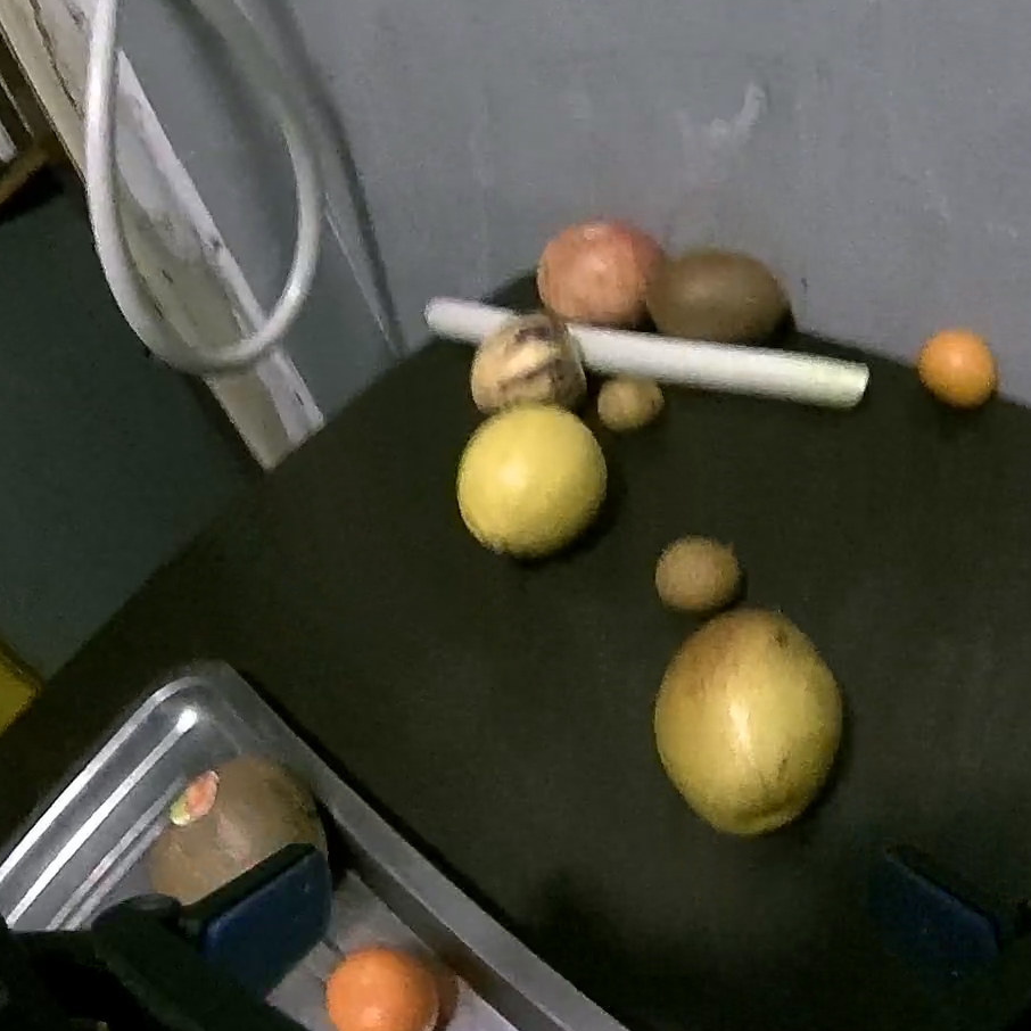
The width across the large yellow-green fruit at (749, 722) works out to 5.6 centimetres.
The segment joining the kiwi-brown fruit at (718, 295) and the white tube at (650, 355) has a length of 4.3 centimetres.
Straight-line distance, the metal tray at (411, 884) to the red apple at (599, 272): 29.7 centimetres.
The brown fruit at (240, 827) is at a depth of 24.3 centimetres.
